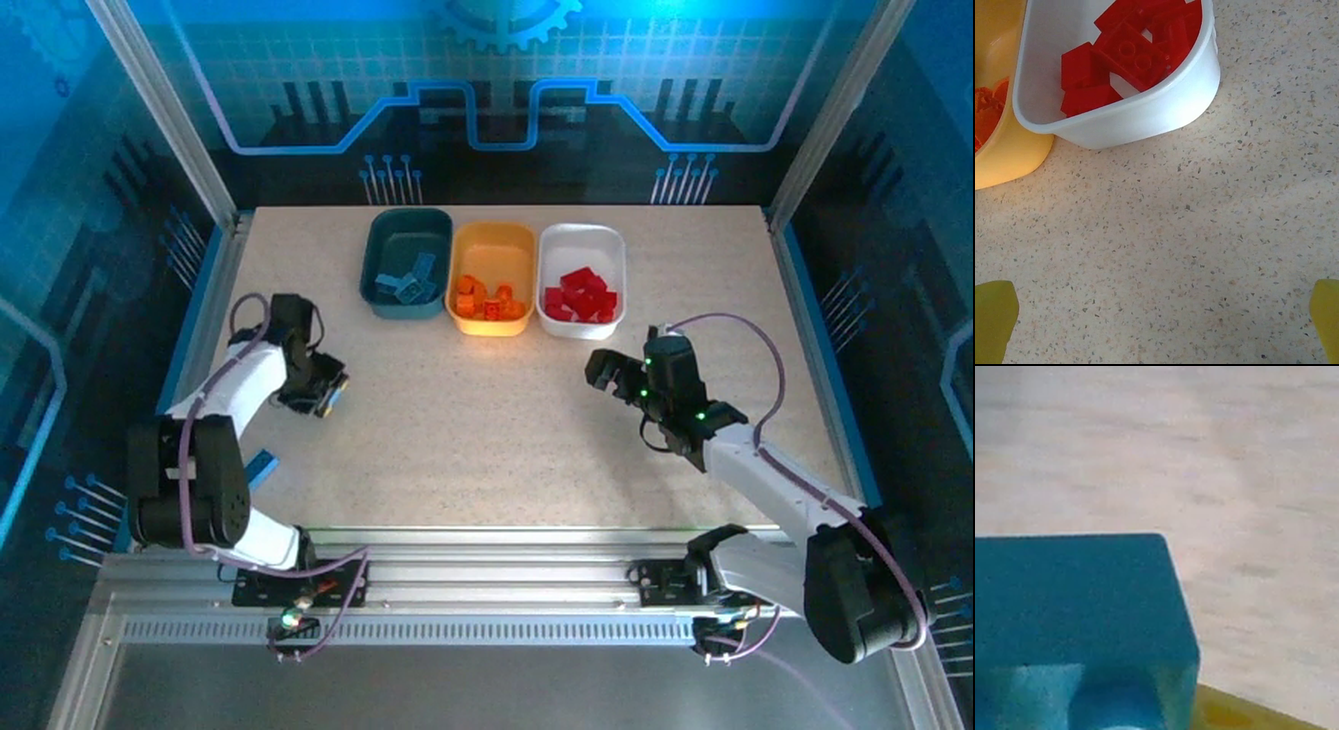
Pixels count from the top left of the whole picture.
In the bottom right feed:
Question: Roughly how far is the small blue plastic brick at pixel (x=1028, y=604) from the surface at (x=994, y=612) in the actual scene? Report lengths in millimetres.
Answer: 4 mm.

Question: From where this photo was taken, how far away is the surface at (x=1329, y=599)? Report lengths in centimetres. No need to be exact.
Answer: 18 cm.

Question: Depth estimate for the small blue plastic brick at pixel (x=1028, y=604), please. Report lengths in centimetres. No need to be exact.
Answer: 7 cm.

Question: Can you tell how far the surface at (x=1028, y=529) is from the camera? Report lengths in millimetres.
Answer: 135 mm.

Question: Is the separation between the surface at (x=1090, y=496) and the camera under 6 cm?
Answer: No.

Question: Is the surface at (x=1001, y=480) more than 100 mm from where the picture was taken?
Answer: Yes.

